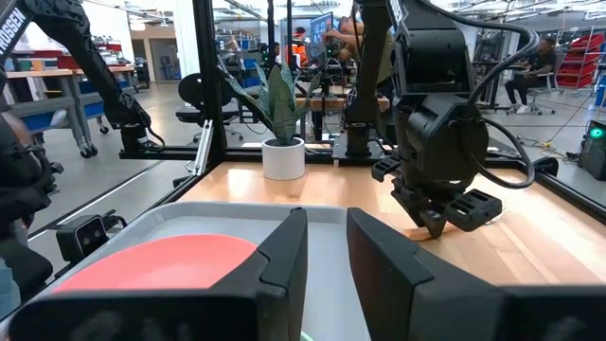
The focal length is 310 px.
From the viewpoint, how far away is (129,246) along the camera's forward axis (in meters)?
0.424

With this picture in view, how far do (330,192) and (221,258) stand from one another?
10.94 inches

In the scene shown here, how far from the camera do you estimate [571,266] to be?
37.4 centimetres

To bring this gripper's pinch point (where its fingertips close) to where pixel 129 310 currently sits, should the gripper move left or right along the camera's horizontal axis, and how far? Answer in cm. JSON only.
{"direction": "left", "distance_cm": 2.9}

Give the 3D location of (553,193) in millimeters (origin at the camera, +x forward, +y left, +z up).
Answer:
(577, -475, -41)

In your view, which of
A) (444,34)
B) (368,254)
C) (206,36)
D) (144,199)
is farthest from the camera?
(144,199)

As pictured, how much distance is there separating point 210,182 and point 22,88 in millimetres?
3918

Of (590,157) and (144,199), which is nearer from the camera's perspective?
(144,199)

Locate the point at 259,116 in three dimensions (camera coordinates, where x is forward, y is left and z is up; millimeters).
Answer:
(692, 94, 125)

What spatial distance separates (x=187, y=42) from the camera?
4432 mm

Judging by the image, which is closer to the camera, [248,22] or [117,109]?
[117,109]

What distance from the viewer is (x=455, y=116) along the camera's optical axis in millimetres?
279

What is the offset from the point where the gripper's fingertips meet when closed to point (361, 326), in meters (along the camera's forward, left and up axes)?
(0.182, -0.046, -0.128)

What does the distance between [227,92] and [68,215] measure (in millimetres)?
2226

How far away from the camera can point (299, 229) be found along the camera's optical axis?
8.4 centimetres

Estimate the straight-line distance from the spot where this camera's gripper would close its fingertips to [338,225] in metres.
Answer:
0.376

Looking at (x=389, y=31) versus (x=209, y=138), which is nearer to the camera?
(x=389, y=31)

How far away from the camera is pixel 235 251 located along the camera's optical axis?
0.388m

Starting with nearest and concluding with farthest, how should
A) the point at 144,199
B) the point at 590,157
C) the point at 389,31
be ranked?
the point at 389,31, the point at 144,199, the point at 590,157

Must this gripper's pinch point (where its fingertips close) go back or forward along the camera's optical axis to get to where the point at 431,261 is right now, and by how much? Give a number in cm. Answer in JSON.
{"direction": "back", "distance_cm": 4.2}

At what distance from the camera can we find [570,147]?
347.3cm

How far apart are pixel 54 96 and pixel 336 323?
14.569 feet

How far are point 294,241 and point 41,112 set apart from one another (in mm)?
4287

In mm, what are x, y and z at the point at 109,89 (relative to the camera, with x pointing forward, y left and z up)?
(729, 458, 197)

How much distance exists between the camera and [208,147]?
0.772 metres

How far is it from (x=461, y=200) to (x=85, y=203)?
114.02 inches

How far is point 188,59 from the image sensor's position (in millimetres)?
4499
